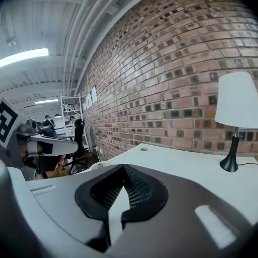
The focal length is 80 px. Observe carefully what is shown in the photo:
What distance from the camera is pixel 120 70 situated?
64.9 cm

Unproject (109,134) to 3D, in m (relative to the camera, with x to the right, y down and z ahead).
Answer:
(-0.286, 0.084, 1.063)

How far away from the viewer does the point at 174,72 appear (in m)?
0.349

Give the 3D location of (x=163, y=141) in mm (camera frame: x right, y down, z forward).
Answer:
(242, 87, 508)

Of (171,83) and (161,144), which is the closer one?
(171,83)

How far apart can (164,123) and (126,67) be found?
0.599 meters

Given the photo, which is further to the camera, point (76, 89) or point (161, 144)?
point (76, 89)

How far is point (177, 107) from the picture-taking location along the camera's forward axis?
0.401 meters

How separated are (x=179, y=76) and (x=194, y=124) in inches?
11.18

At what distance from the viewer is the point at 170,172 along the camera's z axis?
0.277m

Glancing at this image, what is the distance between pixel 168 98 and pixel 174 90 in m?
0.063

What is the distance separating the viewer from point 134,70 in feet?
1.776

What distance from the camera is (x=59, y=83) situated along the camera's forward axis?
2147mm

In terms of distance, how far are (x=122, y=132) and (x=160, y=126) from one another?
439mm

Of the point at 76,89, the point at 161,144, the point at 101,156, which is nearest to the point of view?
the point at 161,144

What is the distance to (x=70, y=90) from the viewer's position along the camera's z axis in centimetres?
261.9

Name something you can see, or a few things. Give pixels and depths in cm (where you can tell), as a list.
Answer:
- roll (96,165): 32.2 cm
- lamp (238,100)

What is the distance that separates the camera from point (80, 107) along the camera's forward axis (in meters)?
2.156
